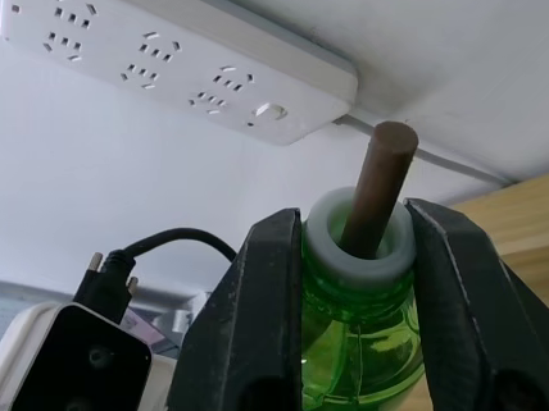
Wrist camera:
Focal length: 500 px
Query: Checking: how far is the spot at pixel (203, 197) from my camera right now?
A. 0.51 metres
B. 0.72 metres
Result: A
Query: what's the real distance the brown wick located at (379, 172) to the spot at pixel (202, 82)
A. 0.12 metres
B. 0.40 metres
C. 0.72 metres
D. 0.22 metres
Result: D
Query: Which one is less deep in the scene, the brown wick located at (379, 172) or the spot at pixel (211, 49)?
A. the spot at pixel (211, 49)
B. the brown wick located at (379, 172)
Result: B
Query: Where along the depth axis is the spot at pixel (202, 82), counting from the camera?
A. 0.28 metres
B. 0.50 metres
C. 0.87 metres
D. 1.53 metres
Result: A
